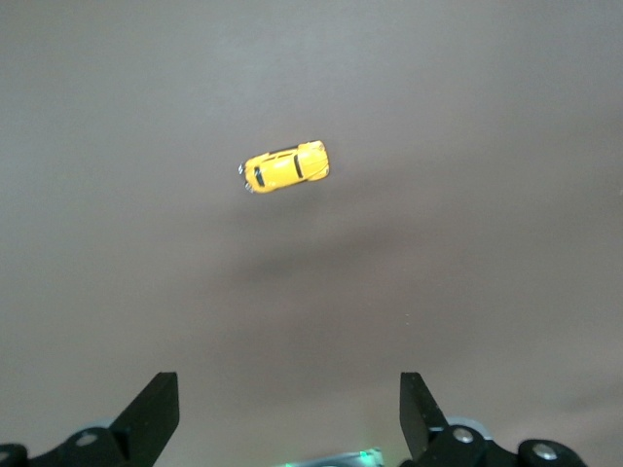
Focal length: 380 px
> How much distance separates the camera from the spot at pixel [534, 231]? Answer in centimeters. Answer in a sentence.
The camera is separated from the spot at pixel [534, 231] by 53.8 cm.
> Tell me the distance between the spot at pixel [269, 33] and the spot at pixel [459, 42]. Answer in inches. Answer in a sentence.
Measured in 3D, the distance from the spot at pixel [269, 33] to the spot at pixel [459, 42] is 9.1 in.
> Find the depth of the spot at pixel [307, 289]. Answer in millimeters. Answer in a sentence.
The distance from the camera to the spot at pixel [307, 289] is 553 mm.
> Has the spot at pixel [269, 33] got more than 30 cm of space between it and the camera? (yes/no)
yes
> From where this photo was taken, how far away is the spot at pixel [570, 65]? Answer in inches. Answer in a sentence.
In this image, the depth of the spot at pixel [570, 65] is roughly 18.5 in.
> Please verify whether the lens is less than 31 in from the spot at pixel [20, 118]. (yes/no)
yes
